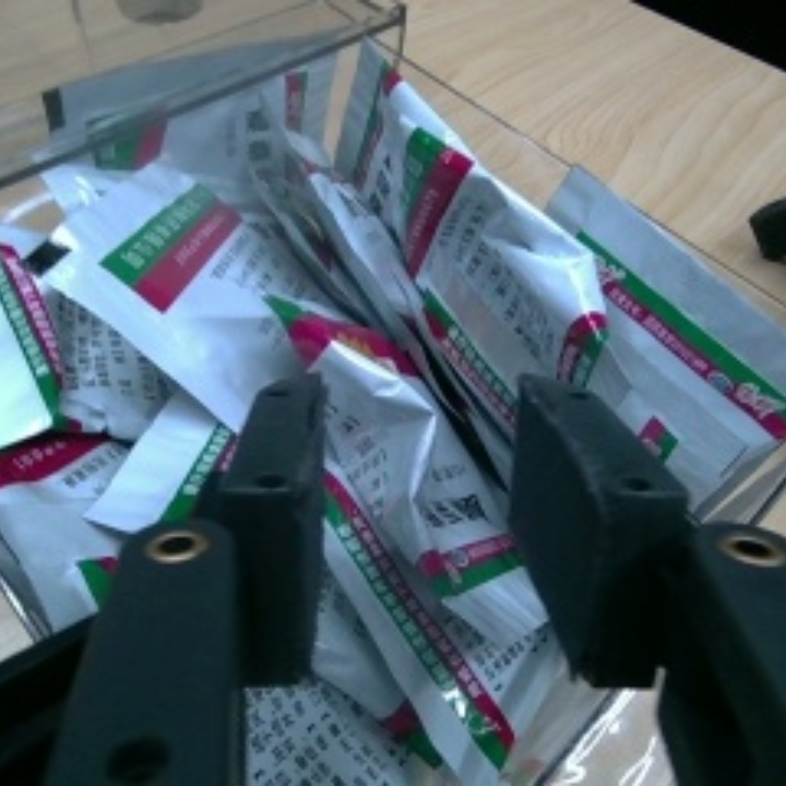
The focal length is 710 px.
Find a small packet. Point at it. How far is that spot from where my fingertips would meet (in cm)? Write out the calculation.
Where the fingertips would meet: pixel (411, 440), depth ≈ 11.4 cm
Small packet: pixel (394, 450), depth ≈ 12.0 cm
Ahead = object depth - fingertip depth = 12.0 - 11.4 = 0.6 cm
Right of the fingertips ≈ -0.2 cm
Down from the fingertips ≈ 0.2 cm
Distance = sqrt(ahead^2 + right^2 + down^2) = sqrt(0.6^2 + (-0.2)^2 + 0.2^2) = 0.7 cm
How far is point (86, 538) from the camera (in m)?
0.098
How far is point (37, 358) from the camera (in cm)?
12.8
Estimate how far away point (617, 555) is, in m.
0.072
